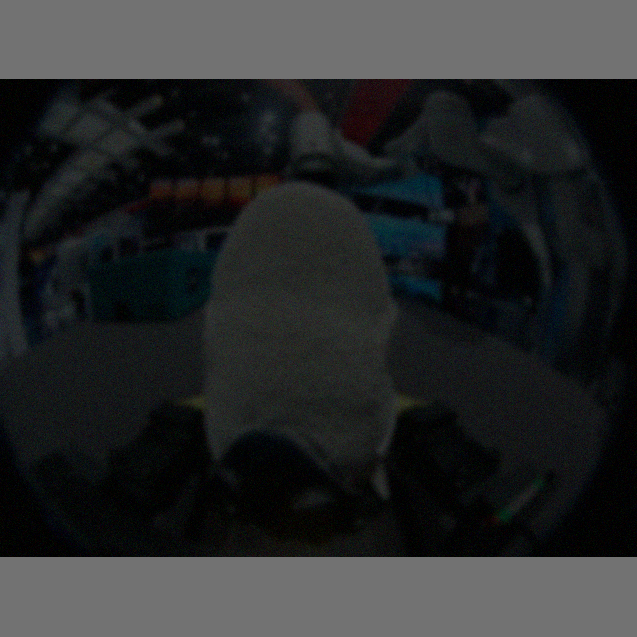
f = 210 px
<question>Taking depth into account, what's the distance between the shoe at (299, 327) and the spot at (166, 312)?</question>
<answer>approx. 16.2 in</answer>
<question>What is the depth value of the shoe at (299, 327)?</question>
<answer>approx. 2.0 in</answer>
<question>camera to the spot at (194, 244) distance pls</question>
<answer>approx. 167.8 in</answer>
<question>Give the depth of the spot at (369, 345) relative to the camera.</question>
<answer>approx. 2.0 in</answer>
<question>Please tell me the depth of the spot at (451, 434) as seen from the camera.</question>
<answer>approx. 2.2 in</answer>
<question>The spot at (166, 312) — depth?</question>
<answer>approx. 13.6 in</answer>
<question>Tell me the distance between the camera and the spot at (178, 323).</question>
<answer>approx. 13.6 in</answer>
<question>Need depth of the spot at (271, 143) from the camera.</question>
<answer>approx. 148.2 in</answer>
